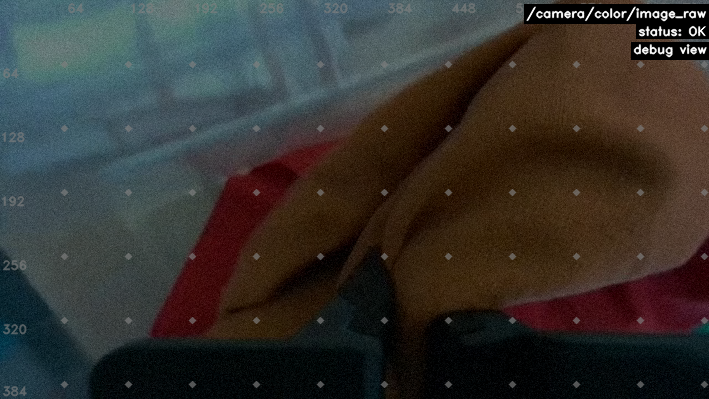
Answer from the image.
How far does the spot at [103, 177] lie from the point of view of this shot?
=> 0.171 m
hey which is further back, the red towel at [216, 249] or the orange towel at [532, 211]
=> the red towel
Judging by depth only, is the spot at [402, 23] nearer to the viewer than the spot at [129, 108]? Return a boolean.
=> false
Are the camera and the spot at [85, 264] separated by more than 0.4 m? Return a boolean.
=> false
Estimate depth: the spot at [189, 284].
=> 0.172 m
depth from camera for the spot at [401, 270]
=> 0.084 m
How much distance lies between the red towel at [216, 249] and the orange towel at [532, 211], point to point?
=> 0.147 m
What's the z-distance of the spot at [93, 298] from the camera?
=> 0.183 m
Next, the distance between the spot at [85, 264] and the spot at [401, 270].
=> 0.177 m
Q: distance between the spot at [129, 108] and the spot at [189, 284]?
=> 0.084 m
